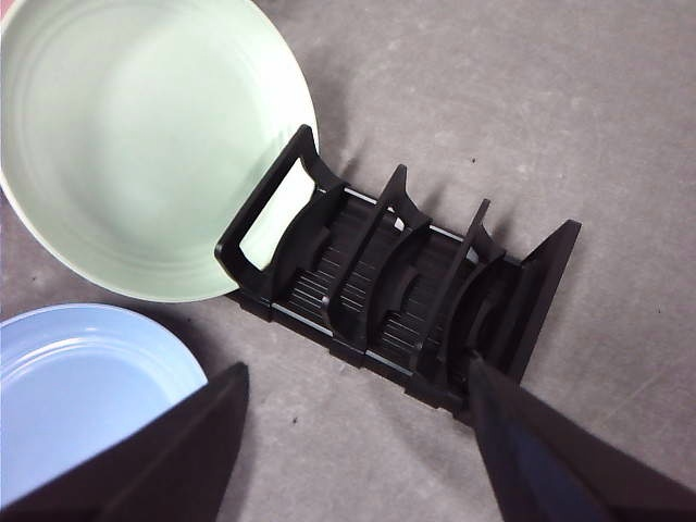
Q: how far are the fingertips from the rack @ x=402, y=295? Answer in cm.
20.8 cm
